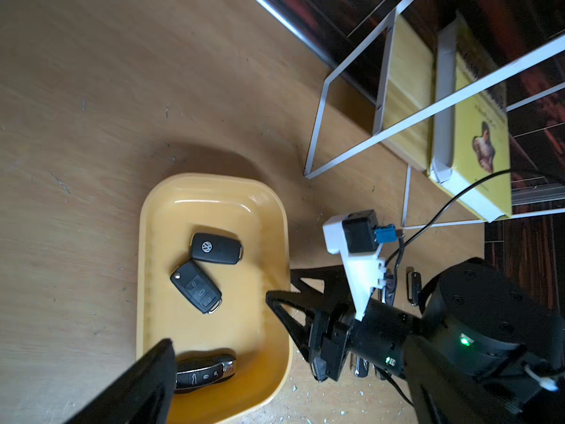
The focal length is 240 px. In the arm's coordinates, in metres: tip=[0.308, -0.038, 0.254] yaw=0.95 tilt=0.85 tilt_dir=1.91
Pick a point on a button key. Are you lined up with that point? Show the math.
Button key: pixel (196, 286)
Spot straight below the gripper: (181, 292)
Offset right in the image ~ 0.017 m
Offset up in the image ~ 0.006 m
Image right, in the arm's axes = (cos(yaw), sin(yaw)) = (cos(0.95), sin(0.95)) = (0.582, 0.813)
Image up, in the arm's axes = (-sin(yaw), cos(yaw)) = (-0.813, 0.582)
Move = offset right * image right + offset up * image up = 0.017 * (0.582, 0.813) + 0.006 * (-0.813, 0.582) = (0.005, 0.017) m
Target = tip + move = (0.308, -0.038) + (0.005, 0.017) = (0.313, -0.021) m
Distance to move = sqrt(0.005**2 + 0.017**2) = 0.018 m
Lined up (within 0.02 m)? 0.018 < 0.02, so yes
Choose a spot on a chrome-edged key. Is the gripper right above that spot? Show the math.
Chrome-edged key: pixel (203, 370)
Spot straight below the gripper: (181, 292)
Offset right in the image ~ 0.031 m
Offset up in the image ~ -0.086 m
Image right, in the arm's axes = (cos(yaw), sin(yaw)) = (cos(0.95), sin(0.95)) = (0.582, 0.813)
Image up, in the arm's axes = (-sin(yaw), cos(yaw)) = (-0.813, 0.582)
Move = offset right * image right + offset up * image up = 0.031 * (0.582, 0.813) + (-0.086) * (-0.813, 0.582) = (0.088, -0.025) m
Target = tip + move = (0.308, -0.038) + (0.088, -0.025) = (0.396, -0.063) m
Distance to move = sqrt(0.088**2 + (-0.025)**2) = 0.091 m
Lined up (within 0.02 m)? 0.091 >= 0.02, so no
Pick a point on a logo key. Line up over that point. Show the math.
Logo key: pixel (215, 248)
Spot straight below the gripper: (181, 292)
Offset right in the image ~ 0.037 m
Offset up in the image ~ 0.050 m
Image right, in the arm's axes = (cos(yaw), sin(yaw)) = (cos(0.95), sin(0.95)) = (0.582, 0.813)
Image up, in the arm's axes = (-sin(yaw), cos(yaw)) = (-0.813, 0.582)
Move = offset right * image right + offset up * image up = 0.037 * (0.582, 0.813) + 0.050 * (-0.813, 0.582) = (-0.019, 0.059) m
Target = tip + move = (0.308, -0.038) + (-0.019, 0.059) = (0.289, 0.021) m
Distance to move = sqrt((-0.019)**2 + 0.059**2) = 0.062 m
Lined up before moving (within 0.02 m)? 0.062 >= 0.02, so no
